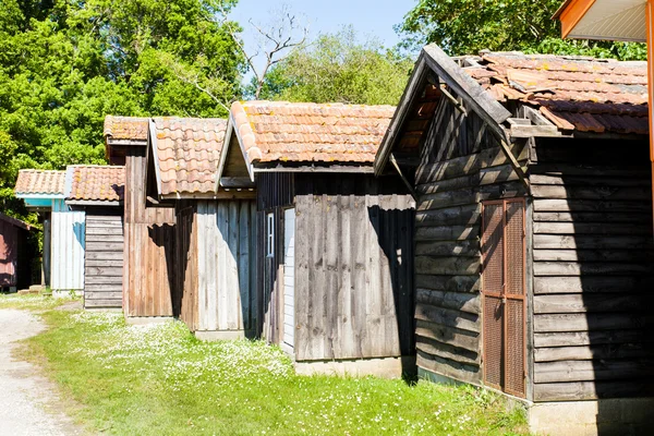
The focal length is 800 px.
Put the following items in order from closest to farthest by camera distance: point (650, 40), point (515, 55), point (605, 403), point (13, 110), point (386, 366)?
point (650, 40), point (605, 403), point (515, 55), point (386, 366), point (13, 110)

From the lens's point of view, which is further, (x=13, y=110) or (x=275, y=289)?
(x=13, y=110)

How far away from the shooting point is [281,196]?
45.1 ft

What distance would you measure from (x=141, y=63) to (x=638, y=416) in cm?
3764

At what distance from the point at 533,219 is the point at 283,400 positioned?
4.16 metres

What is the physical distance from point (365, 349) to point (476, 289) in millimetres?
3347

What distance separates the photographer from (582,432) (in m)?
8.80

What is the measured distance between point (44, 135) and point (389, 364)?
30182 millimetres

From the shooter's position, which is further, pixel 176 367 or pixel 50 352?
pixel 50 352

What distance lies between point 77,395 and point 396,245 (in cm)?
542

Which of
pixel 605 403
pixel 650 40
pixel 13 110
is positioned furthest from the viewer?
pixel 13 110

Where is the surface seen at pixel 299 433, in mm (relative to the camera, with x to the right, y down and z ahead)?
(-315, 2438, 9102)

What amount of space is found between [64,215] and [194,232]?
14541mm

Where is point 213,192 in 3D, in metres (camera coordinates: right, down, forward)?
(-2.26, -0.51, 15.98)

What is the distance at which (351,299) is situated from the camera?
507 inches

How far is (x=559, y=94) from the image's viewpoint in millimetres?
9469

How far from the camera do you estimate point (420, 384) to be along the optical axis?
37.7 ft

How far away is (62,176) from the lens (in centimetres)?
3130

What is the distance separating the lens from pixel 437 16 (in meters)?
24.0

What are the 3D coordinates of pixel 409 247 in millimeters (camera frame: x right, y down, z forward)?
(1359, 495, 13273)

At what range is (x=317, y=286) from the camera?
12.7 m

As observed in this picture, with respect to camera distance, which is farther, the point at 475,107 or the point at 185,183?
the point at 185,183

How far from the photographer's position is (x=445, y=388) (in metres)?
10.7
